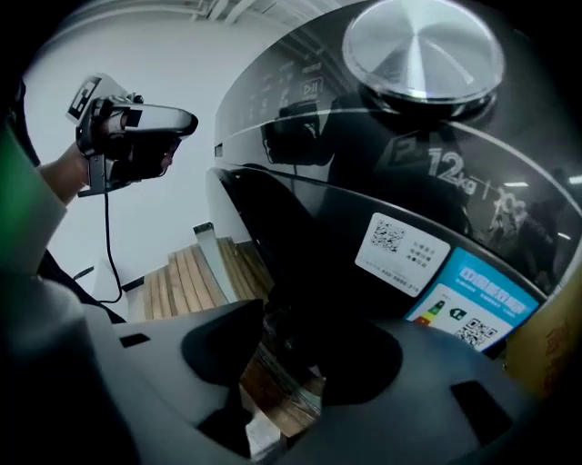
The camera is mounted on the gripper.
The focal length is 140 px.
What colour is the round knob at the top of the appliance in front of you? Shiny silver
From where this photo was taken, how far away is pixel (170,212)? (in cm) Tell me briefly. It's 101.5 centimetres away.
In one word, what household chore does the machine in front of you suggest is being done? Laundry
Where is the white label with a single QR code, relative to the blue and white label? It is next to the blue and white label, on its upper left.
